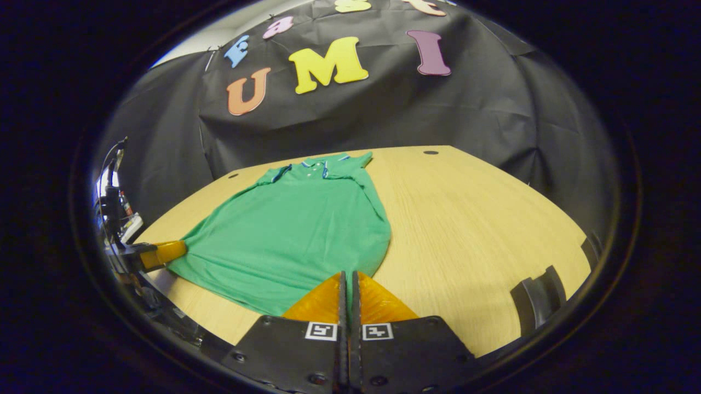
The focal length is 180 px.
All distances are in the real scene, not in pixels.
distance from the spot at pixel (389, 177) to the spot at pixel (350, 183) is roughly 0.092 meters
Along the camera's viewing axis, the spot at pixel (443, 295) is 0.123 meters out.
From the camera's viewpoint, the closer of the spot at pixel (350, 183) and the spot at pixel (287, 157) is the spot at pixel (350, 183).
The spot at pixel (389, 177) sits 0.399 meters from the camera.
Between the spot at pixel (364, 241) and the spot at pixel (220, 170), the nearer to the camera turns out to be the spot at pixel (364, 241).
